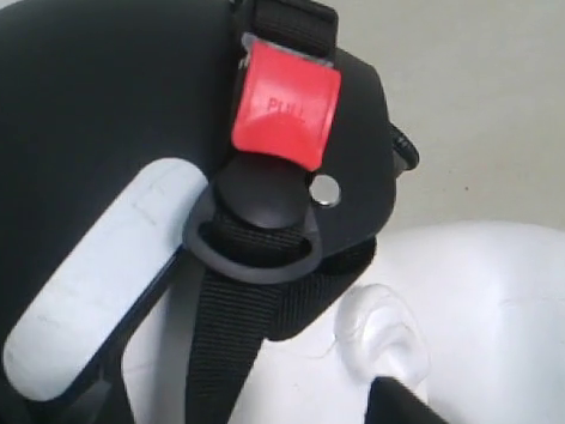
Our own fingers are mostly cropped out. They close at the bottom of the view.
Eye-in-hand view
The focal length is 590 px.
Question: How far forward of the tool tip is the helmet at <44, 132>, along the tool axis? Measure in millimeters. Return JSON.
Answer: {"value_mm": 54}

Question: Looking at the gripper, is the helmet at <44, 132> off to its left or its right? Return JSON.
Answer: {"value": "left"}

